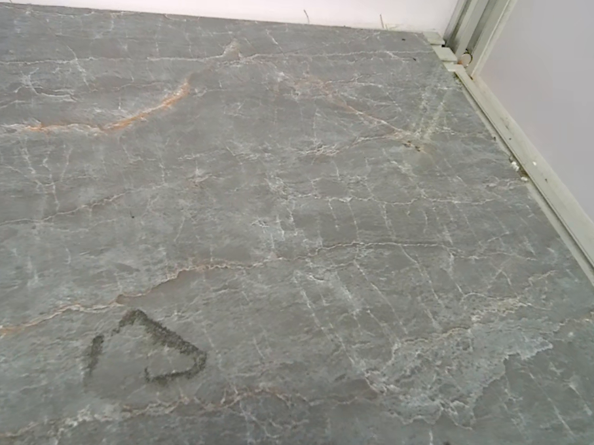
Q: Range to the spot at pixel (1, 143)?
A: About 237 mm from the camera.
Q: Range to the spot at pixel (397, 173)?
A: About 285 mm from the camera.
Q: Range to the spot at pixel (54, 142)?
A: About 245 mm from the camera.
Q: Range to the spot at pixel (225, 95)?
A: About 308 mm from the camera.
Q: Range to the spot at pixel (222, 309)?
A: About 197 mm from the camera.
